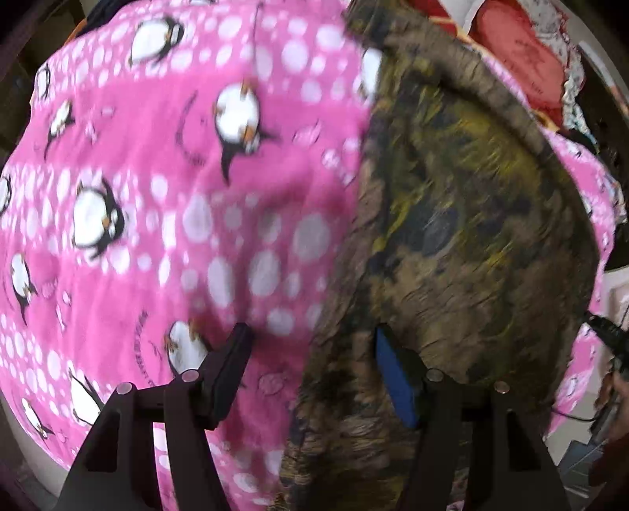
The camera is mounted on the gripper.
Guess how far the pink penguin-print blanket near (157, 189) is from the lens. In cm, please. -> 11.6 centimeters
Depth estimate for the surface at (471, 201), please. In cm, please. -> 12.1 centimeters
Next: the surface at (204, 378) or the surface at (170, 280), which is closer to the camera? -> The surface at (204, 378)
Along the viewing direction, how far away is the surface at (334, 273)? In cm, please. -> 12.5 centimeters
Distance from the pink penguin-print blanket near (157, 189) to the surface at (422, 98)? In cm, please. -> 17.2 centimeters
